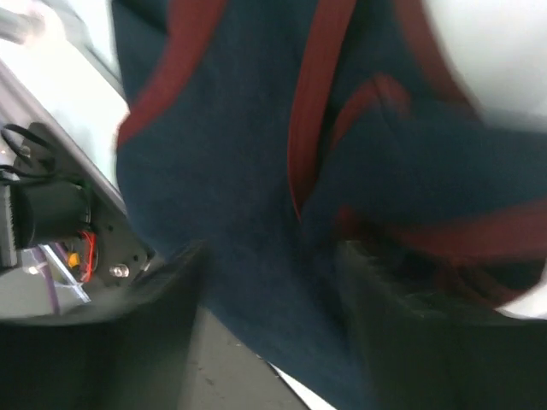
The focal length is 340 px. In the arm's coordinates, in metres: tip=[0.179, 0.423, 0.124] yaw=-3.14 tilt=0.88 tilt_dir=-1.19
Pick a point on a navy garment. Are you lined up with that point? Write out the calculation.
Navy garment: pixel (231, 113)
Going straight down, the gripper lands at: (310, 228)
Error right in the picture ≈ -0.051 m
Error up in the picture ≈ 0.070 m
Picture right, in the arm's axes = (cos(yaw), sin(yaw)) = (cos(-3.14), sin(-3.14)) = (-1.000, -0.002)
Picture up, in the arm's axes = (-sin(yaw), cos(yaw)) = (0.002, -1.000)
Move = error right · picture right + error up · picture up = -0.051 · (-1.000, -0.002) + 0.070 · (0.002, -1.000) = (0.051, -0.070) m
New position = tip + move = (0.179, 0.423) + (0.051, -0.070) = (0.230, 0.353) m
Length of the move = √(0.051² + (-0.070)²) = 0.087 m
Lined up (within 0.02 m)? 0.087 ≥ 0.02, so no
